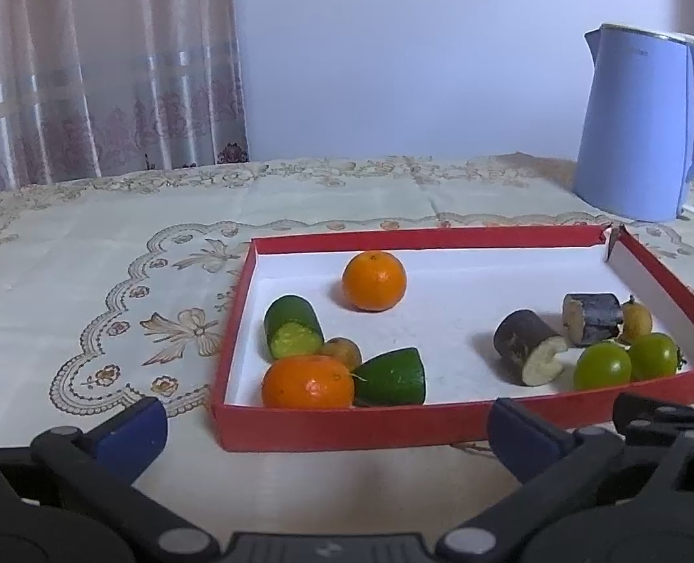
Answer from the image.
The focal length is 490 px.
depth separation the red tray at (x=342, y=435) to the cream embroidered cloth at (x=15, y=314): 116 millimeters
lens-to-light blue kettle at (x=650, y=124) distance: 465 millimeters
nearer the camera, the spot at pixel (x=526, y=251) or the spot at pixel (x=213, y=358): The spot at pixel (x=213, y=358)
farthest of the spot at pixel (x=310, y=178) and the spot at pixel (x=654, y=367): The spot at pixel (x=310, y=178)
depth at the spot at pixel (x=490, y=331): 319 millimeters
closer to camera (the spot at pixel (x=672, y=169) vs the spot at pixel (x=279, y=364)): The spot at pixel (x=279, y=364)
straight-line distance the spot at pixel (x=490, y=331) to the light blue kettle at (x=650, y=124): 365 millimeters
the cream embroidered cloth at (x=15, y=314) / the red tray at (x=342, y=435) distance: 303 millimeters
